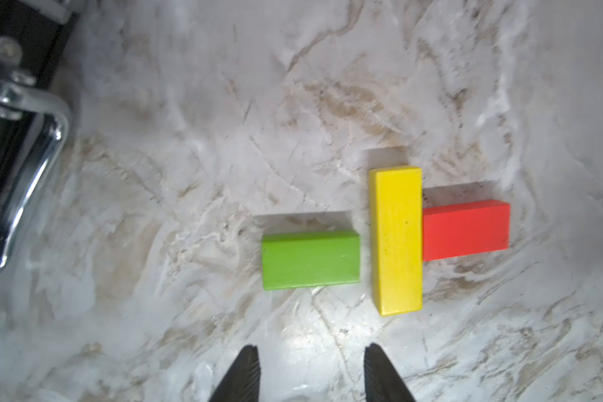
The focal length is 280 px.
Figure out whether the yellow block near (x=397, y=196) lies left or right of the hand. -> right
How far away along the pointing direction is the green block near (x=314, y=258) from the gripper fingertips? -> 7.3 centimeters
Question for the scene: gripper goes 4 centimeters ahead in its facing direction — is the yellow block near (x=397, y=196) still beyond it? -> yes
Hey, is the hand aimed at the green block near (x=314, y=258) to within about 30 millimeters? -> yes
